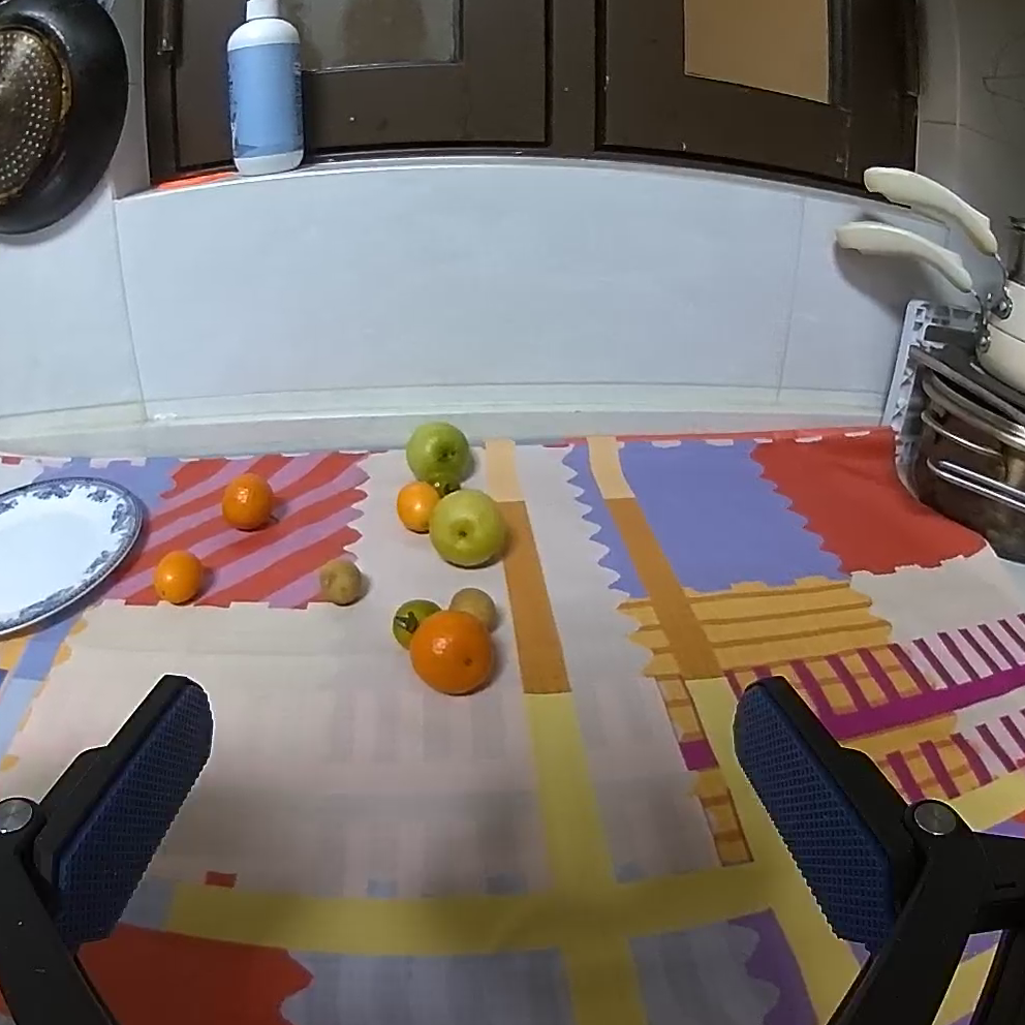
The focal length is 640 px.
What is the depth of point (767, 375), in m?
0.539
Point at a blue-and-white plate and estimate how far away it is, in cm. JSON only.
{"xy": [30, 552], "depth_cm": 41.2}
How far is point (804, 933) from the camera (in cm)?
18.4
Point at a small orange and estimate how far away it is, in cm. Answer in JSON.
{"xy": [449, 649], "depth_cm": 30.3}
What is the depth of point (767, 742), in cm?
9.2
